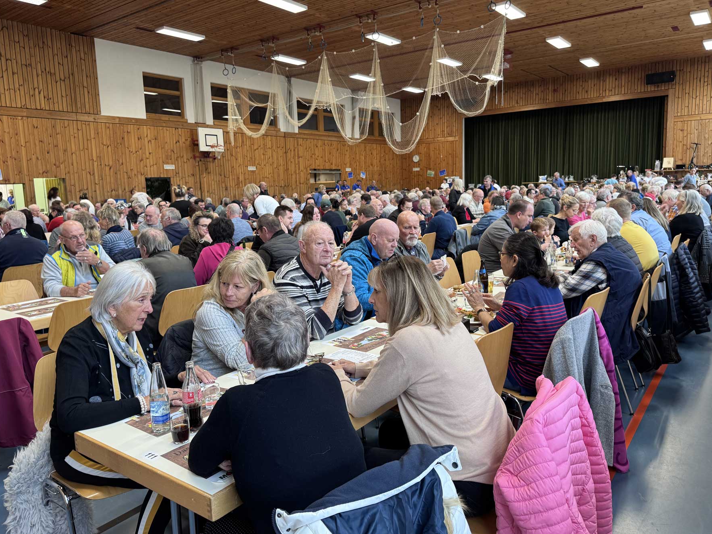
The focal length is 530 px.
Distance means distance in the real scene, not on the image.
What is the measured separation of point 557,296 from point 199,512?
2.20 metres

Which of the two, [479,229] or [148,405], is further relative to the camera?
[479,229]

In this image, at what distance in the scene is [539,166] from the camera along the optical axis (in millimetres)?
21148

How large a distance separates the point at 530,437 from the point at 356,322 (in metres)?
1.85

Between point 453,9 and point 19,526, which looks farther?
point 453,9

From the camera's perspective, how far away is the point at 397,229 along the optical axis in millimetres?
3921

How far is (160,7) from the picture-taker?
10386mm

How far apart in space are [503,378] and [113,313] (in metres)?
1.92

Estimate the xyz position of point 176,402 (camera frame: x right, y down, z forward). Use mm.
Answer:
(-696, 524, 2042)

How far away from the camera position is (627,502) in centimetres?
281

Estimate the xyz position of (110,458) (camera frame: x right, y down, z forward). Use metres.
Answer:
(-0.84, 0.65, 1.80)

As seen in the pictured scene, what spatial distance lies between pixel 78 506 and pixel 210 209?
10.3 meters

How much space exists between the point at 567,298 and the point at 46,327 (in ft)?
12.2

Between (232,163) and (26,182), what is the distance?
5683mm

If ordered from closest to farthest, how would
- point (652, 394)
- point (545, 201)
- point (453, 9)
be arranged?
point (652, 394)
point (545, 201)
point (453, 9)

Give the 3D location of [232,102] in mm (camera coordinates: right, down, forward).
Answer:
(-2691, -3596, 11529)

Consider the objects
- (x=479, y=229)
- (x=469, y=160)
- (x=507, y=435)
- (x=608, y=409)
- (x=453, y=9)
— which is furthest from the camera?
(x=469, y=160)

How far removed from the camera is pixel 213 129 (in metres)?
15.1

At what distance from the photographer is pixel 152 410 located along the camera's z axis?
6.26ft

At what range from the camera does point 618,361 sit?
12.2 ft

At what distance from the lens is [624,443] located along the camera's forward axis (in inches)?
120

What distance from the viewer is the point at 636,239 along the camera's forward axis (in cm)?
491
